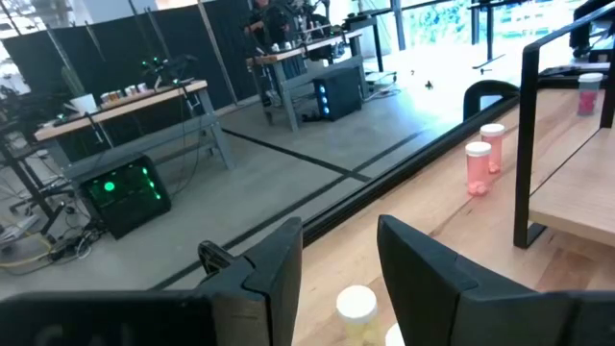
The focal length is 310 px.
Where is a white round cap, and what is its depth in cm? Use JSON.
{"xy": [492, 130], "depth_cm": 38.2}
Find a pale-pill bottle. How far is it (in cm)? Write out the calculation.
Pixel: (357, 306)
Edges: (342, 319), (376, 314)
Span in pixels = √((376 − 342)² + (319 − 314)²) = 34 px
True span ≈ 2.2 cm
Depth = focal length × true span ÷ span in pixels = 310 × 2.2 ÷ 34 = 20.1 cm
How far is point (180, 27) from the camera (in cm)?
334.6
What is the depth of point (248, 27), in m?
2.90
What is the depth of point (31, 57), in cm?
254.2
